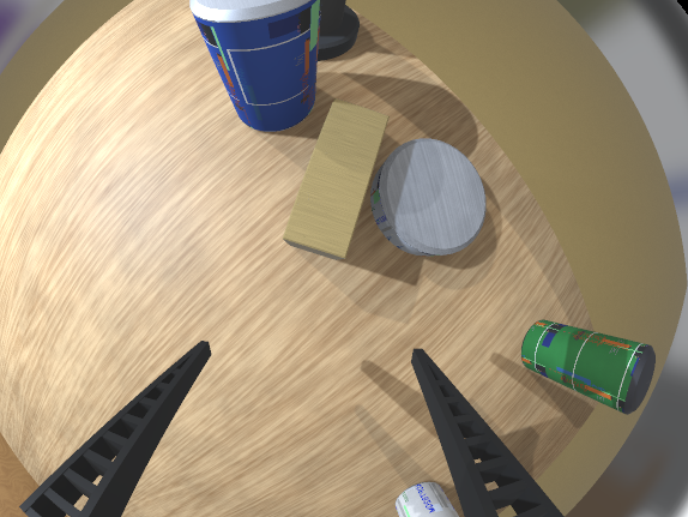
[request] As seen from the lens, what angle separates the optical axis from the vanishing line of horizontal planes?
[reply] 83 deg
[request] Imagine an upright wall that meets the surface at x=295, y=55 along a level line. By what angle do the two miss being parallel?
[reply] 0 deg
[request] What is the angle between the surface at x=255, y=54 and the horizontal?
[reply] 90 deg
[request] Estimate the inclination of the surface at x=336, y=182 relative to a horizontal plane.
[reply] 0 deg
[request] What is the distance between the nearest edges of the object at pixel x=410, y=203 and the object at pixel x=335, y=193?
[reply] 0.009 m
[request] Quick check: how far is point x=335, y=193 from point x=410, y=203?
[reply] 0.055 m
